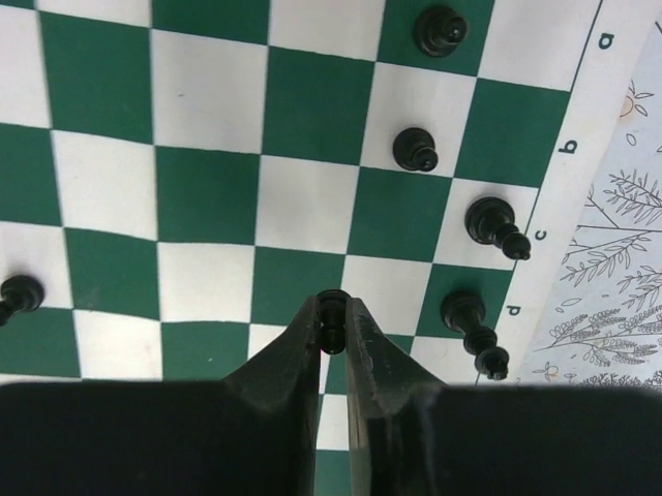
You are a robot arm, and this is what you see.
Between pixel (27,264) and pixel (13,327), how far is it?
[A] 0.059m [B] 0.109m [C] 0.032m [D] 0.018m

[C] 0.032m

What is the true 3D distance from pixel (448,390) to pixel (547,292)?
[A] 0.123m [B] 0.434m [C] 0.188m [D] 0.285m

[C] 0.188m

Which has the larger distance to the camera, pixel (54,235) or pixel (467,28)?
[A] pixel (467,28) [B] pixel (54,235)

[B] pixel (54,235)

